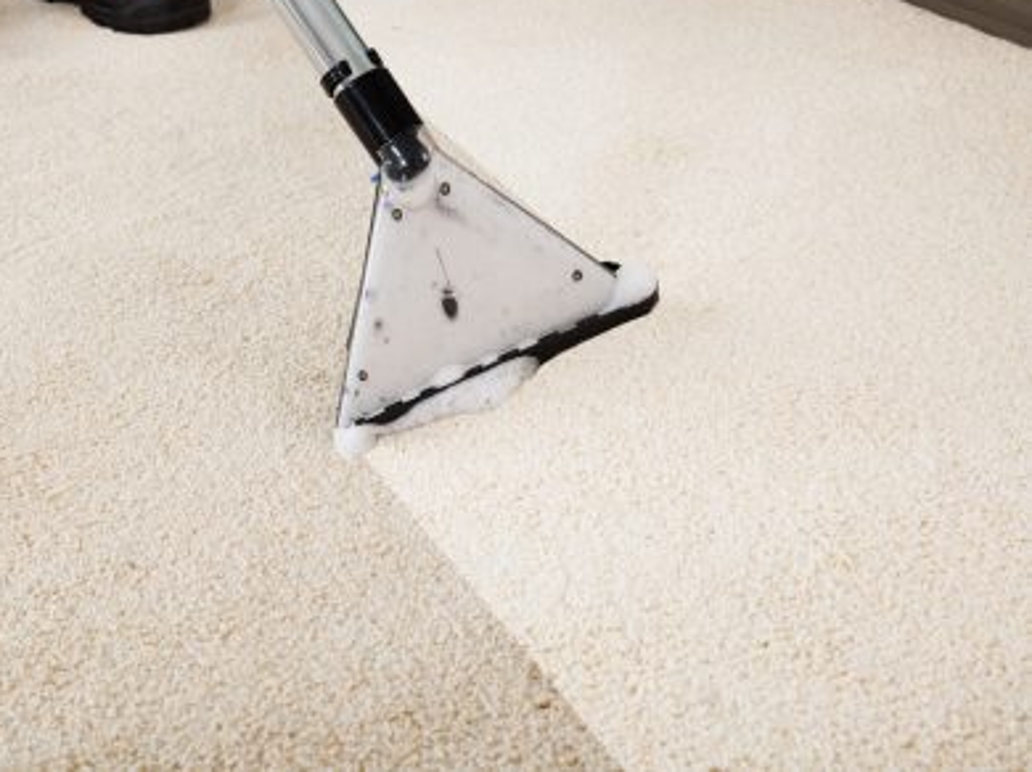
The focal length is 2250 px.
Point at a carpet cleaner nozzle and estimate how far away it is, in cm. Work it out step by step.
Position in the image: (467, 302)
Edge pixels: (342, 384), (570, 241)
Span in the image = √((570 − 342)² + (384 − 241)²) = 269 px
True span ≈ 22.3 cm
Depth = focal length × true span ÷ span in the image = 2250 × 22.3 ÷ 269 = 186.5 cm
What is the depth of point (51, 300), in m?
2.072
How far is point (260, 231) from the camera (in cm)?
215.8
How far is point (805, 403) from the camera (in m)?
1.862
